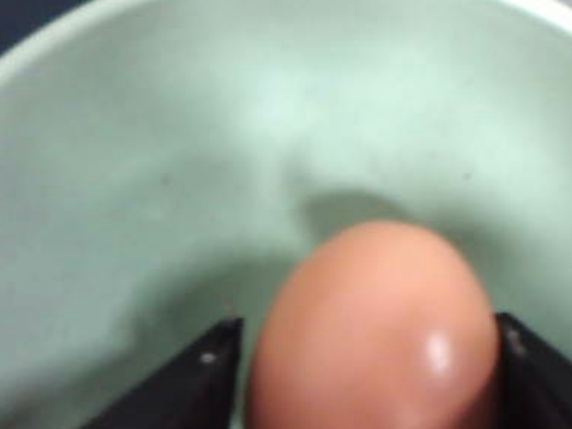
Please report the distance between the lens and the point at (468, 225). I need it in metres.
0.136 m
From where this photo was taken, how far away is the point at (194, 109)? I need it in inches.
4.6 in
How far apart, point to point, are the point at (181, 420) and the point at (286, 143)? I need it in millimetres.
55 mm
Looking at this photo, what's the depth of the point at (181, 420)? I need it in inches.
3.8 in
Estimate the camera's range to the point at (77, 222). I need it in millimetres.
119 mm
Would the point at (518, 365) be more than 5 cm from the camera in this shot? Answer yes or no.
yes
